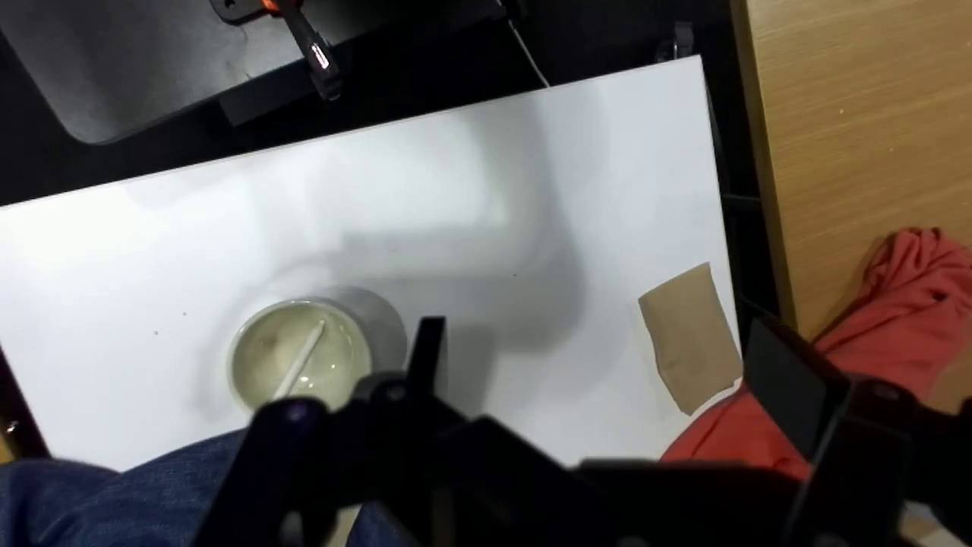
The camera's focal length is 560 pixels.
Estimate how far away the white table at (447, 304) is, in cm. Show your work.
Physical size ≈ 75.8 cm
Opposite edges: (24, 392), (726, 247)
Size in pixels = sqrt((726 - 24)^2 + (392 - 247)^2) = 717 px
Depth = focal length * physical size / size in pixels = 560 * 75.8 / 717 = 59.2 cm
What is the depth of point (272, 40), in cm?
44.5
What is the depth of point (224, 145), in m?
1.229
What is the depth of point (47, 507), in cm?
50.8
